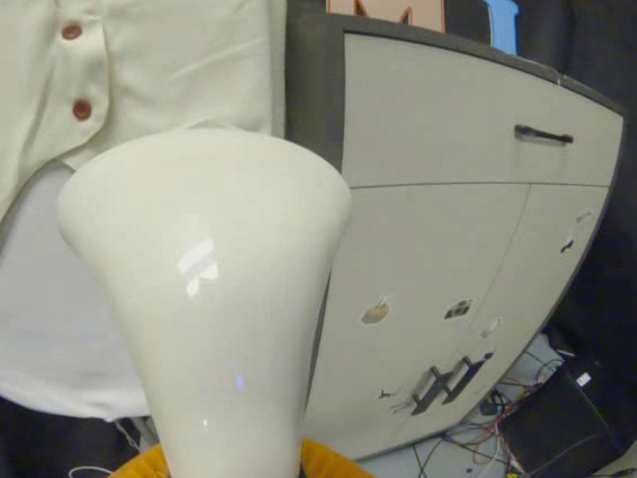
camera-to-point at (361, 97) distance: 25.9 cm.
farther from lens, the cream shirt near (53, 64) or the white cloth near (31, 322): The white cloth.
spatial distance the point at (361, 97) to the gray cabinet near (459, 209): 17.4 cm.
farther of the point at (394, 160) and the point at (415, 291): The point at (415, 291).
